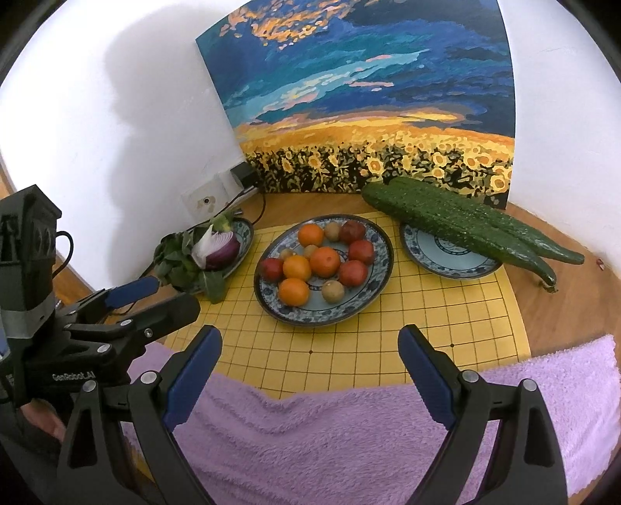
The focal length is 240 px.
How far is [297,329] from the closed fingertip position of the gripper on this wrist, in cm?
13.2

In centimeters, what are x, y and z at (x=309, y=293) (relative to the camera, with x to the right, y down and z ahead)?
(-0.2, 3.6, 26.0)

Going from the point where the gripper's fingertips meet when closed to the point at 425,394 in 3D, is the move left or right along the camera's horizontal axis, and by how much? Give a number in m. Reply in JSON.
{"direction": "right", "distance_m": 0.043}

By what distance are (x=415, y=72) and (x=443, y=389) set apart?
1.068 feet

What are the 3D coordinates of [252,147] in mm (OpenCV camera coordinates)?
(-118, -227, 431)

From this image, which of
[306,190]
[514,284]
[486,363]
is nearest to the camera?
[486,363]

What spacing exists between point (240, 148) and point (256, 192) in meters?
0.11

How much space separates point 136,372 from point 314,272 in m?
0.32

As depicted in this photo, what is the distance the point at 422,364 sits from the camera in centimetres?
8.0

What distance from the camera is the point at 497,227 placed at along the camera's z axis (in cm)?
20.2

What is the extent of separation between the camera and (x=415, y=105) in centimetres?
24.3

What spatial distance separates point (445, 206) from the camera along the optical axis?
0.24m

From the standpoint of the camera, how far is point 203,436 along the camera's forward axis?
0.591 ft

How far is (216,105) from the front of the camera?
14.81 inches

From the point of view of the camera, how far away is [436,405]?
65mm

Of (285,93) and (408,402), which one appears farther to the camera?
(285,93)

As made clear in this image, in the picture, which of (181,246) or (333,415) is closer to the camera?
(333,415)

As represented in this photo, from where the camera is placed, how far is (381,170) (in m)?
0.35

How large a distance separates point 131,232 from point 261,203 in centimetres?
30.1

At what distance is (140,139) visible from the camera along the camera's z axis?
32.8cm

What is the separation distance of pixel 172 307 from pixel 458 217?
0.890 ft

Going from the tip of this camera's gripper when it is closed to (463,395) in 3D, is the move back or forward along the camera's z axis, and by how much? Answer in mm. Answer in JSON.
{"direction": "back", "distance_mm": 71}

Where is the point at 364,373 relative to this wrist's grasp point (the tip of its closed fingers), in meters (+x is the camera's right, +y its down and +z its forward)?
(0.048, 0.069, 0.070)

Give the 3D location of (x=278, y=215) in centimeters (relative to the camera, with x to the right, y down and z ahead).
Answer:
(-6.2, -8.4, 43.7)

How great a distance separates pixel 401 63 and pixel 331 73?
100 millimetres

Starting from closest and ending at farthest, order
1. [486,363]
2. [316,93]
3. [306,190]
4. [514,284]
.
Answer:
[486,363] → [514,284] → [316,93] → [306,190]

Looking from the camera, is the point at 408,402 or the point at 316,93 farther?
the point at 316,93
